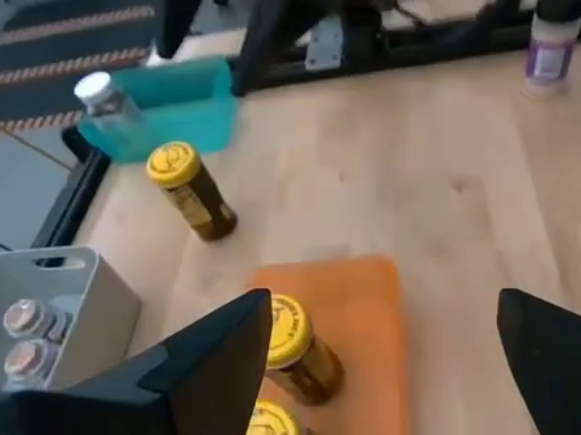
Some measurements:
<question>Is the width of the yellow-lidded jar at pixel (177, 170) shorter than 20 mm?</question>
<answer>No</answer>
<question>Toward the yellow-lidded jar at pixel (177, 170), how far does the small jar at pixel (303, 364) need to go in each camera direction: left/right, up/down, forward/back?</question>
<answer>Left: 125 mm; up: 146 mm; forward: 106 mm</answer>
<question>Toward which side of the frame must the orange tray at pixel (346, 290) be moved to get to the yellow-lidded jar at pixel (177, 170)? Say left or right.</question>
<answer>Left</answer>
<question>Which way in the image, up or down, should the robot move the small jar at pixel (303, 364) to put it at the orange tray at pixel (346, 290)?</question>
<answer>Up</answer>
